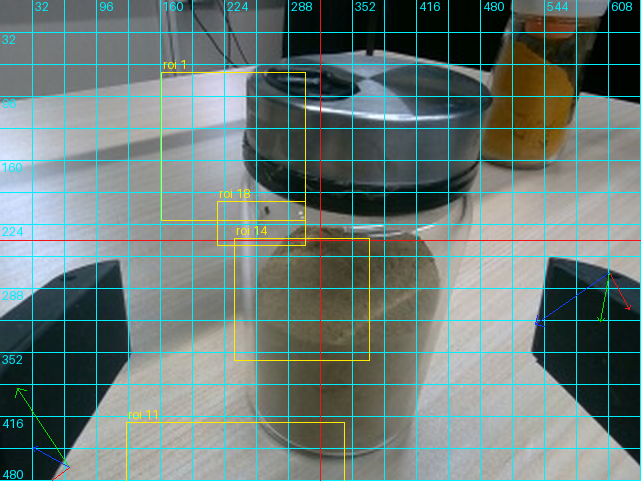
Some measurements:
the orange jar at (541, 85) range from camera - 16 inches
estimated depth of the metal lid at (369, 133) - 4 inches
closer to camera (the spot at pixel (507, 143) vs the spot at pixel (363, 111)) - the spot at pixel (363, 111)
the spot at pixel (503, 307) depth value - 10 inches
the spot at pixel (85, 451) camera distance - 7 inches
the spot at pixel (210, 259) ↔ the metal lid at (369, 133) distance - 8 inches
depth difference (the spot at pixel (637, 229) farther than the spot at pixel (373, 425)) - 7 inches
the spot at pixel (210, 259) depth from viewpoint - 11 inches
